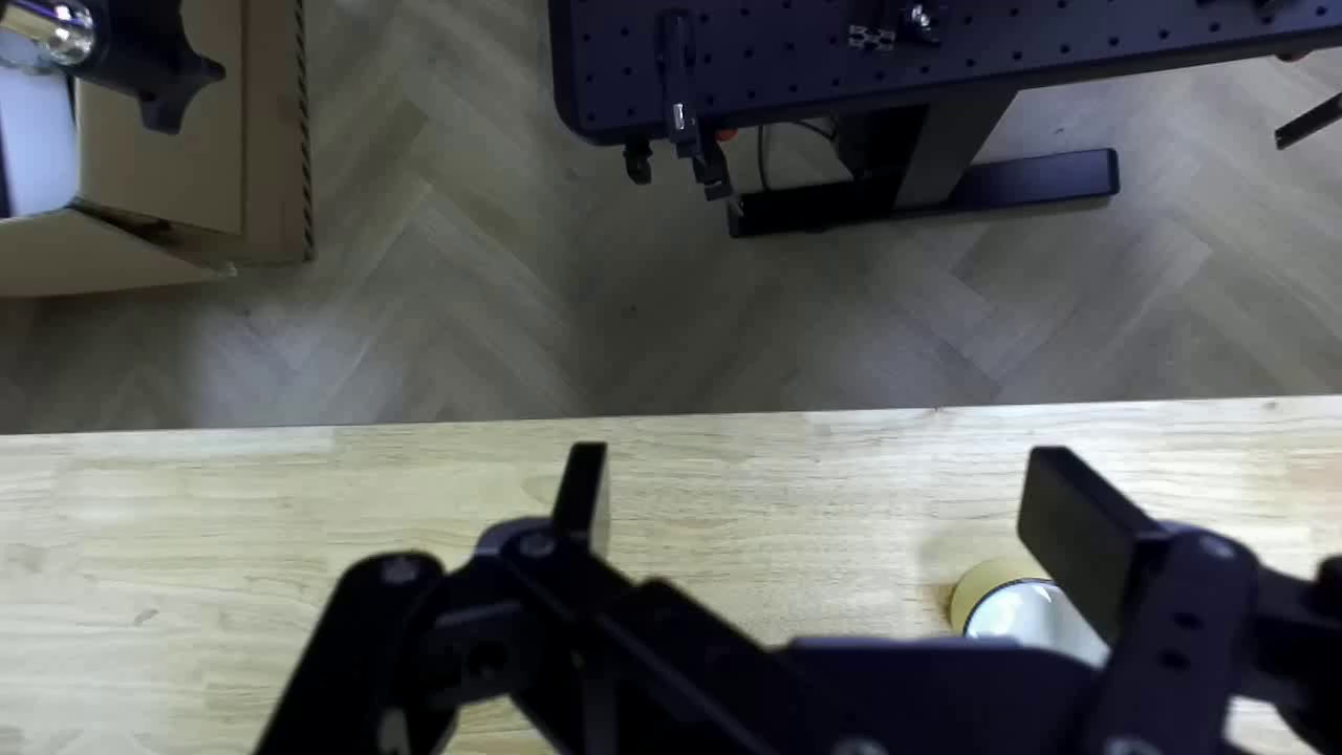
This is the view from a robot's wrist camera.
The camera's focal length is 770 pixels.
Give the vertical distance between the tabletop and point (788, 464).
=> Measured up from the tabletop, point (788, 464) is at 0 millimetres.
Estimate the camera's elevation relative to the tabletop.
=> The lens's height over the tabletop is 626 millimetres.
